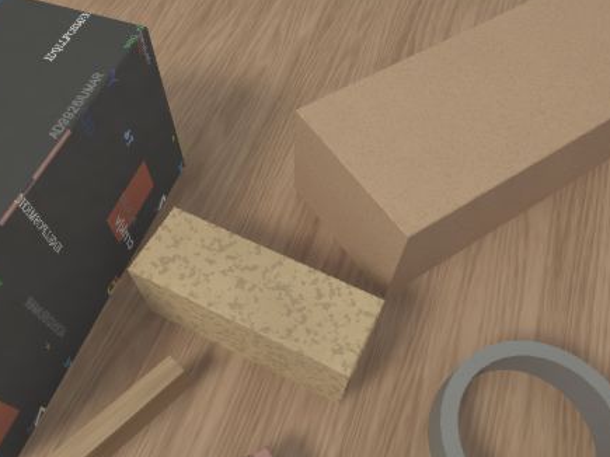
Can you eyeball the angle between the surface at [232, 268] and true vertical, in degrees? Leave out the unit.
90

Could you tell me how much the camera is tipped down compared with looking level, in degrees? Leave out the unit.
57

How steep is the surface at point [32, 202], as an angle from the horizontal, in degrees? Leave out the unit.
90

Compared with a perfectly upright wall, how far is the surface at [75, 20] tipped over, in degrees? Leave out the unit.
90

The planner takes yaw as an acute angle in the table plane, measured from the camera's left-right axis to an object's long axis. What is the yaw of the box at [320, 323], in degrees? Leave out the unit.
26

